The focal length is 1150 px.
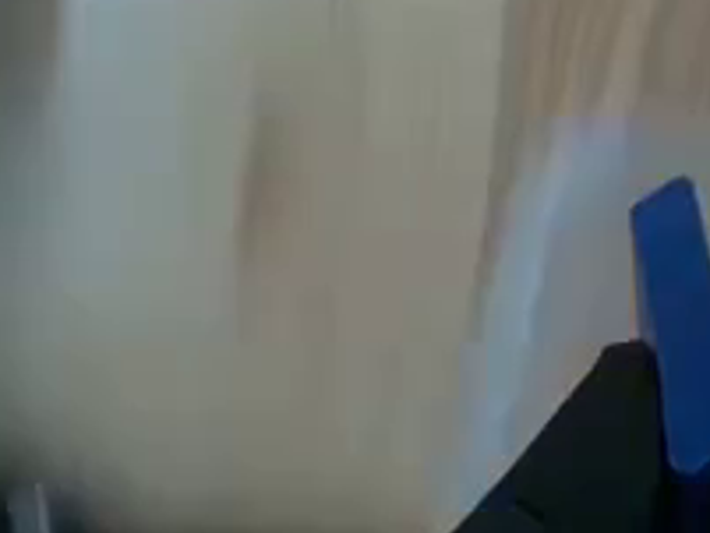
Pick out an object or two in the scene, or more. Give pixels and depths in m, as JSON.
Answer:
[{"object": "blue eraser", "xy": [676, 337], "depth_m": 0.096}]

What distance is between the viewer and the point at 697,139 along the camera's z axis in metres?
0.267

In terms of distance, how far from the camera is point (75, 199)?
26.4cm

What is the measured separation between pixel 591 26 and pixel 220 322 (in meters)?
0.109

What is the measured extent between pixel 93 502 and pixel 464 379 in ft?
0.291

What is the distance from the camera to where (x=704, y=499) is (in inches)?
3.26

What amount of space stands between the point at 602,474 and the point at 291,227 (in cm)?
19.6

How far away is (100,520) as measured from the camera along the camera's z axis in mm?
282

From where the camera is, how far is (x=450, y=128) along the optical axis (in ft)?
0.867

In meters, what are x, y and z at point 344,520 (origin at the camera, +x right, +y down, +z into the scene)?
(-0.001, 0.061, 0.286)

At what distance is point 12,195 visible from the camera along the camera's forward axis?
0.865 feet

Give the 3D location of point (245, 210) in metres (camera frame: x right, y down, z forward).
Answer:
(-0.023, -0.013, 0.267)

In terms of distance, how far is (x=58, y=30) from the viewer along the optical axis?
25.5cm

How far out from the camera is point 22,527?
0.919ft

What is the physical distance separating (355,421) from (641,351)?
183 mm
